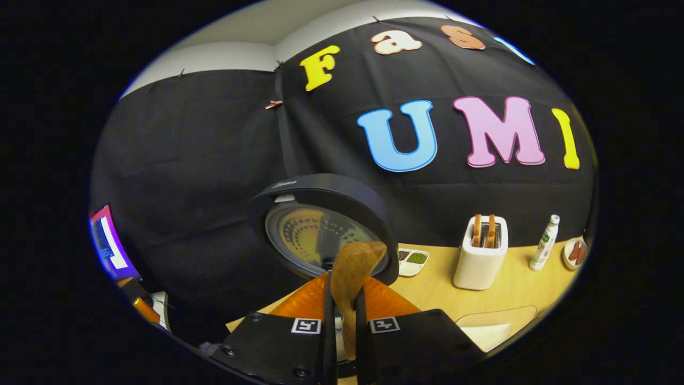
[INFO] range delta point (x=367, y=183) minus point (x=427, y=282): 0.328m
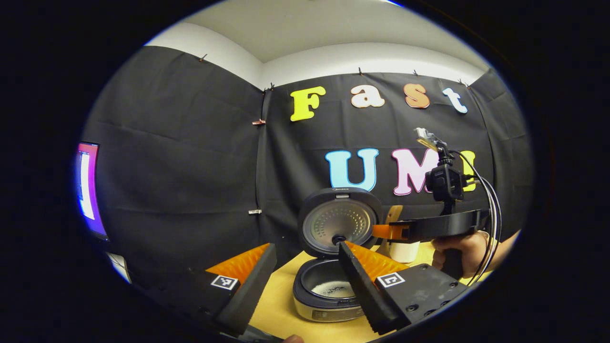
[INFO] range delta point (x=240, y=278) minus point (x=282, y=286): -0.326m
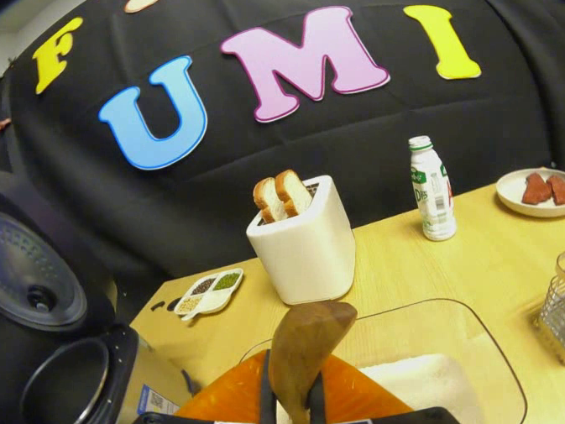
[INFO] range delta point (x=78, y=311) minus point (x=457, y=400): 0.102m
